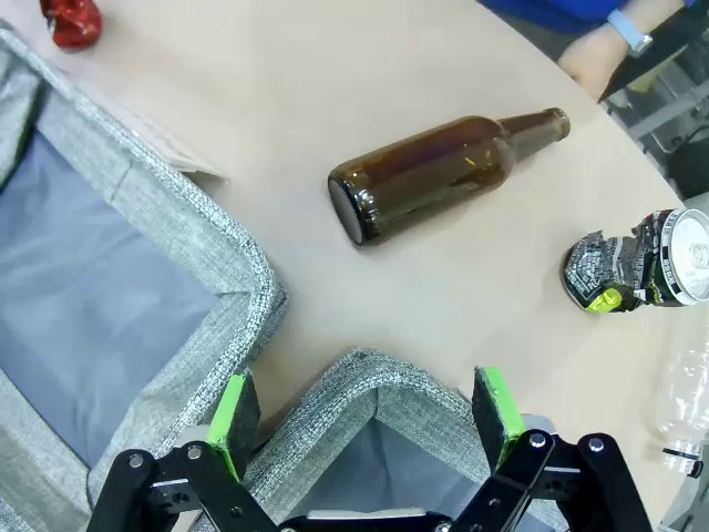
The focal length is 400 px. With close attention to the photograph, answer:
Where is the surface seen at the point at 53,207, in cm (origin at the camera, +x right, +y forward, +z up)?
(-21.8, 23.0, 4.8)

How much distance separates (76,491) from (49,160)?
0.240 metres

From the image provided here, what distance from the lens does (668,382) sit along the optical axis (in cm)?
29.3

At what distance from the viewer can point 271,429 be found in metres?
0.239

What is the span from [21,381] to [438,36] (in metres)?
0.433

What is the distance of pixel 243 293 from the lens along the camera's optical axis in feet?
0.722

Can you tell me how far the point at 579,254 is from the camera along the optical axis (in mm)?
268

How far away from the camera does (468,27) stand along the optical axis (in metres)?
0.307

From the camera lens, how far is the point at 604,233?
0.299 metres

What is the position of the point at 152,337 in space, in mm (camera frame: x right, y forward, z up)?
(-129, 231, -40)

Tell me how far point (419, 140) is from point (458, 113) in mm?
82

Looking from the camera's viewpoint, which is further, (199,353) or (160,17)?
(160,17)

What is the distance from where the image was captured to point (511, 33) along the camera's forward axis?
1.033ft

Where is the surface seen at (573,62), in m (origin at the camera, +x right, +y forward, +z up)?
(0.218, 0.321, 0.212)

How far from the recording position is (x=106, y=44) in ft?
0.844

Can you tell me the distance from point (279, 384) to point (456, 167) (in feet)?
0.575

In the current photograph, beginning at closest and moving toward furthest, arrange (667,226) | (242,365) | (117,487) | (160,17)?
1. (117,487)
2. (242,365)
3. (667,226)
4. (160,17)

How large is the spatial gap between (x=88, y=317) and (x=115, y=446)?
8.7 centimetres

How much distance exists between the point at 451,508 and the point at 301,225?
0.218 metres

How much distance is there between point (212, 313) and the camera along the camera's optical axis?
0.234m

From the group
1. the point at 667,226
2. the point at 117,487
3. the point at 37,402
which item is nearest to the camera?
the point at 117,487

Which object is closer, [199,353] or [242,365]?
[242,365]

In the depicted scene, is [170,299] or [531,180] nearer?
[170,299]
